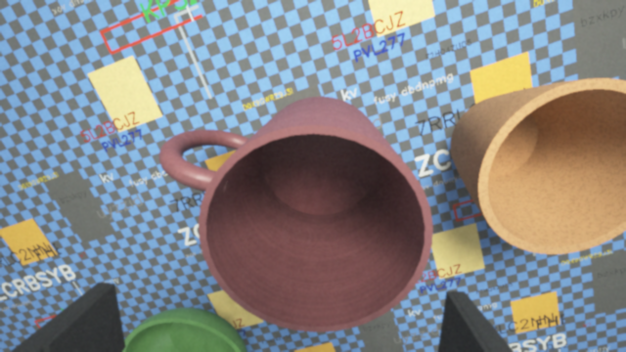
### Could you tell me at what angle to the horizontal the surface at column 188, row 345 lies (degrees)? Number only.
0

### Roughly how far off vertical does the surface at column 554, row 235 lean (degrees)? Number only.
7

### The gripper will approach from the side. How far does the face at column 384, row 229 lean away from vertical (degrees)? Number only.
0

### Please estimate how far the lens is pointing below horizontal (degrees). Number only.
71

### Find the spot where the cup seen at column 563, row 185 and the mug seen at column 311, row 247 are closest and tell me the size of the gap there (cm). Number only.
3.4

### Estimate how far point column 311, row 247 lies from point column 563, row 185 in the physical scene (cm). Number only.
16.0

